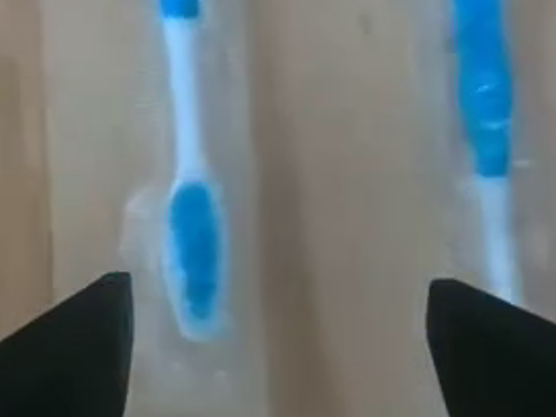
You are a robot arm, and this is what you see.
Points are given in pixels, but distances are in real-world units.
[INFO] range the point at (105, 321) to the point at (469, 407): 5.2 cm
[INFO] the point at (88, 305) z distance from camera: 9.2 cm
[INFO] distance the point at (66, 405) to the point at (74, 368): 0.4 cm
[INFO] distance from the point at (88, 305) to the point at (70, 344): 1.3 cm
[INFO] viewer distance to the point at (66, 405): 7.4 cm
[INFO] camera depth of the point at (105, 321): 8.9 cm
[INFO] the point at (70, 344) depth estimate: 7.9 cm
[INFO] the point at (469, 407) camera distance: 9.6 cm
